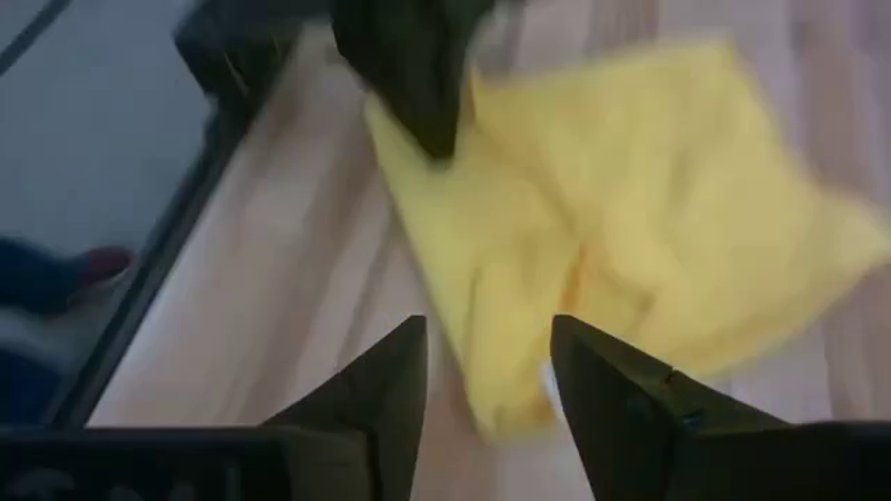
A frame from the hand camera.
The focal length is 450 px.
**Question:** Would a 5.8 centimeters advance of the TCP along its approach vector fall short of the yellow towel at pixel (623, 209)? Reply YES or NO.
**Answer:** YES

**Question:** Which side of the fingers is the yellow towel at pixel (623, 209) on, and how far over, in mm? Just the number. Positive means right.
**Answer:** 83

